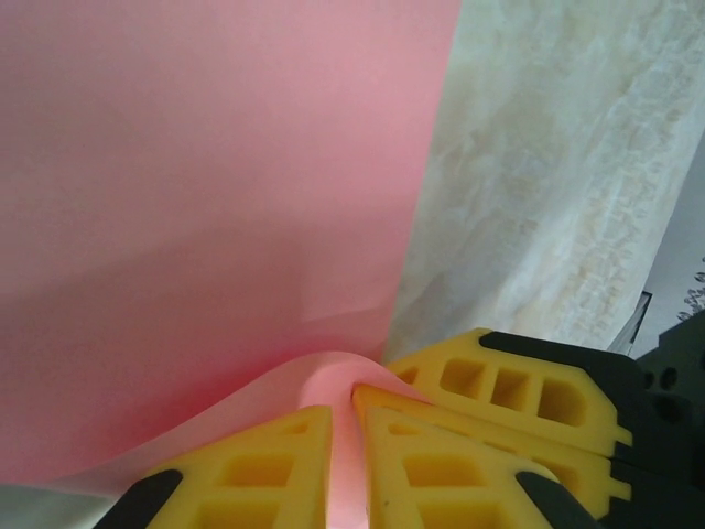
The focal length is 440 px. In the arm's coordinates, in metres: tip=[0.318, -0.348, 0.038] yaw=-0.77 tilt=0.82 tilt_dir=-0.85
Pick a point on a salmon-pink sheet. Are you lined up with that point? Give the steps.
Salmon-pink sheet: pixel (212, 160)
Spot straight below the gripper: (336, 417)
Error right in the picture ~ -0.012 m
Error up in the picture ~ 0.057 m
Picture right, in the arm's axes = (cos(yaw), sin(yaw)) = (cos(-0.77), sin(-0.77)) = (0.718, -0.696)
Picture up, in the arm's axes = (-sin(yaw), cos(yaw)) = (0.696, 0.718)
Move = error right * picture right + error up * picture up = -0.012 * (0.718, -0.696) + 0.057 * (0.696, 0.718) = (0.031, 0.049) m
Target = tip + move = (0.318, -0.348) + (0.031, 0.049) = (0.349, -0.299) m
Length of the move = sqrt(0.031**2 + 0.049**2) = 0.058 m
Lined up (within 0.02 m)? 0.058 >= 0.02, so no
